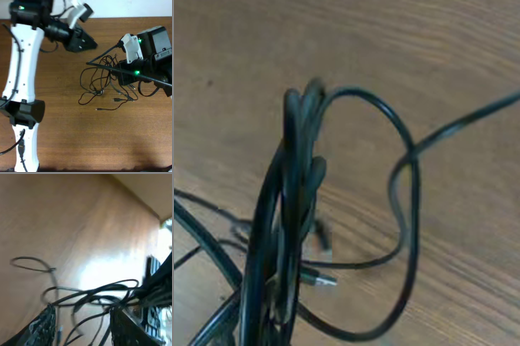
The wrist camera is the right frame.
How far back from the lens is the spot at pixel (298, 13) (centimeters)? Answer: 42.6 cm
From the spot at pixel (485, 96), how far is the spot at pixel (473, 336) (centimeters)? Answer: 18.1 cm
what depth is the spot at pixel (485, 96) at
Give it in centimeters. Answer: 38.4 cm
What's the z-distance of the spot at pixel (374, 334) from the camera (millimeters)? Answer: 356 mm
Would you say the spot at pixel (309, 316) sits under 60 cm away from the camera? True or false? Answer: true
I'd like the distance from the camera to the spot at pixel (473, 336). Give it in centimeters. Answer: 35.0 cm
